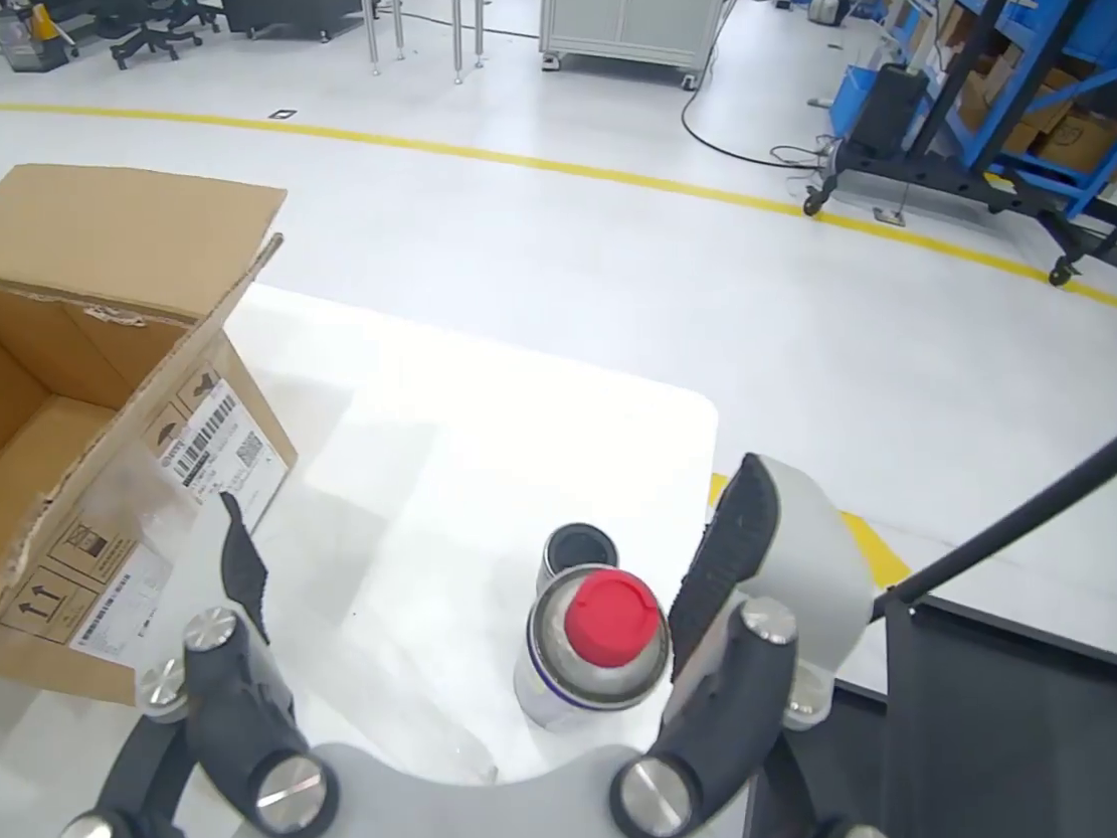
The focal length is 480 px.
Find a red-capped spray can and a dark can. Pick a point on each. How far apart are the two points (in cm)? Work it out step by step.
Red-capped spray can: pixel (607, 628), depth ≈ 18.5 cm
Dark can: pixel (579, 548), depth ≈ 33.4 cm
Offset across the image ≈ 1.7 cm
Depth offset = 33.4 - 18.5 = 14.9 cm
Total distance = √(offset across the image² + depth offset²) = √(1.7² + 14.9²) = 15.0 cm
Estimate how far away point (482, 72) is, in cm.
282.9
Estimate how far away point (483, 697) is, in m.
0.34
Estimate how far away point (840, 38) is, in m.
3.30
